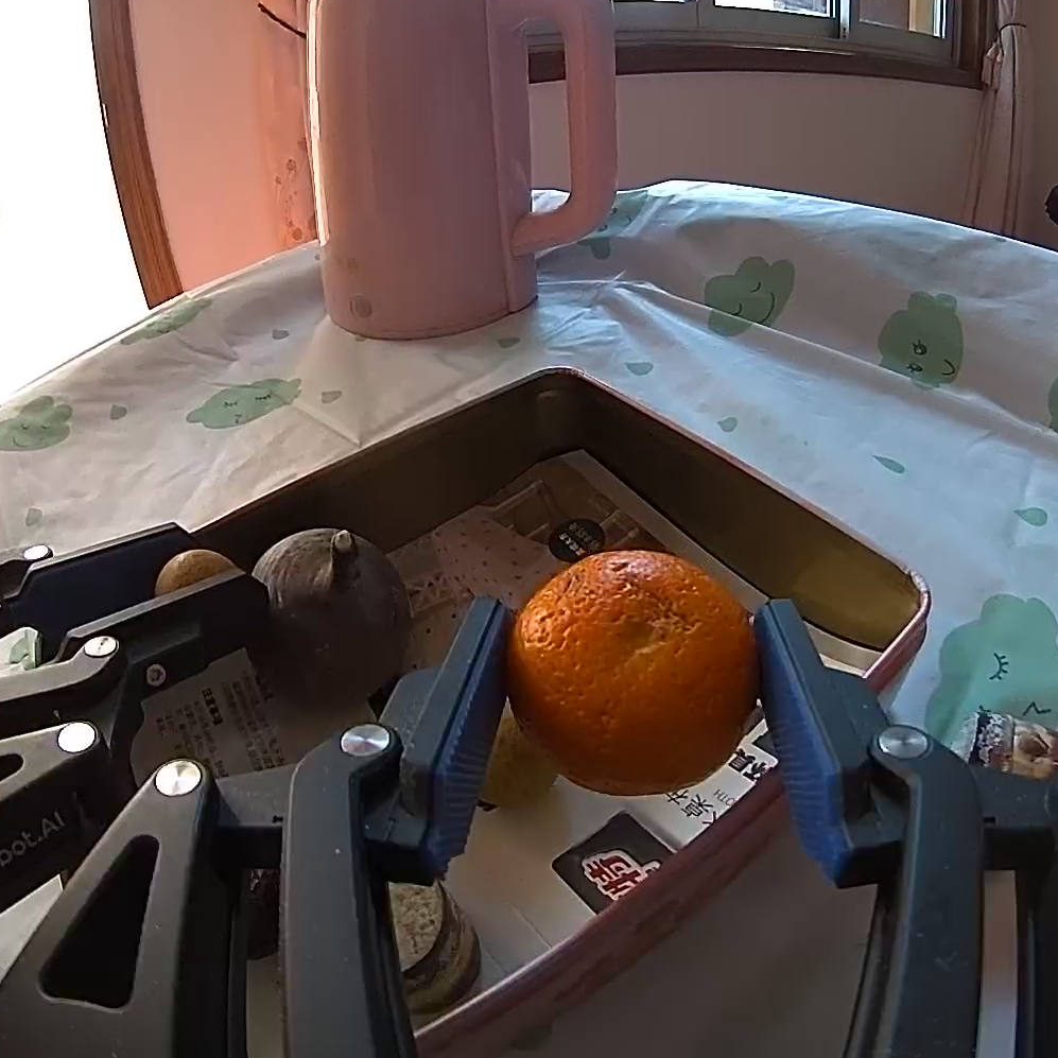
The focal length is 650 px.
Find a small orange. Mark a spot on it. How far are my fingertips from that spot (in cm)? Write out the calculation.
Where the fingertips would meet: pixel (632, 626), depth ≈ 12.9 cm
Small orange: pixel (634, 676), depth ≈ 9.7 cm
Forward = object depth - fingertip depth = 9.7 - 12.9 = -3.2 cm
Right of the fingertips ≈ 0.0 cm
Down from the fingertips ≈ -0.1 cm
Total distance = √(forward² + right² + down²) = √((-3.2)² + 0.0² + (-0.1)²) = 3.2 cm
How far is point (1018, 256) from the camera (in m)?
0.289
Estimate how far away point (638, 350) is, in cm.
32.1
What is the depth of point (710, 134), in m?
1.275
